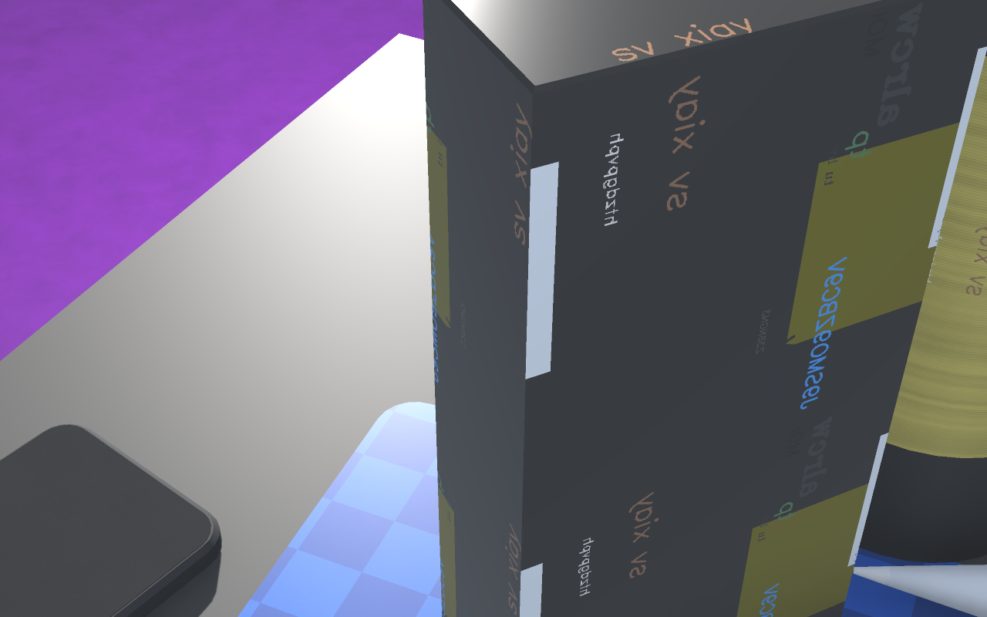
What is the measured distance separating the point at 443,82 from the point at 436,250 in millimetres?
39

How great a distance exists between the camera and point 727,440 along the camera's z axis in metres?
0.27

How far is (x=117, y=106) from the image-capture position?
7.337 ft

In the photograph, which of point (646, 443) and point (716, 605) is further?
point (716, 605)

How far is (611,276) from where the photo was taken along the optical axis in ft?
0.76

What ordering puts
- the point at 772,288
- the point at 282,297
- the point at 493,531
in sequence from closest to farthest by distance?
the point at 772,288, the point at 493,531, the point at 282,297

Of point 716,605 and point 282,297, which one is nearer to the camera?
point 716,605

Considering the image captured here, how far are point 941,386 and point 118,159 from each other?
1.92 meters

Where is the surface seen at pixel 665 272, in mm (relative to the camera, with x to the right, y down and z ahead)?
(29, -6, 237)

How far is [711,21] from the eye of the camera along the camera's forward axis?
0.22m

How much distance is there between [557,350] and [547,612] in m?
0.07

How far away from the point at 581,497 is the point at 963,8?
0.11m

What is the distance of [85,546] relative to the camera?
0.37m

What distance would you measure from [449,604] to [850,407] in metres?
0.10

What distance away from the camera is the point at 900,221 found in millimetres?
257

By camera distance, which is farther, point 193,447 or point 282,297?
point 282,297

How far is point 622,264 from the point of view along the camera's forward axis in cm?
23.1

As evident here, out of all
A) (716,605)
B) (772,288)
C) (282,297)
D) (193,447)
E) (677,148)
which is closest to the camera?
(677,148)

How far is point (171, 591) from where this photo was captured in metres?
0.36

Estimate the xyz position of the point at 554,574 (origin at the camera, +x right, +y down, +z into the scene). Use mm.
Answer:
(12, 52, 274)

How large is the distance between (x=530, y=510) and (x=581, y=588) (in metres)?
0.03

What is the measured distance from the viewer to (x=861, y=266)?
0.853 ft

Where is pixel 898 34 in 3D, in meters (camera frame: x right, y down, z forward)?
(0.066, -0.045, 0.228)
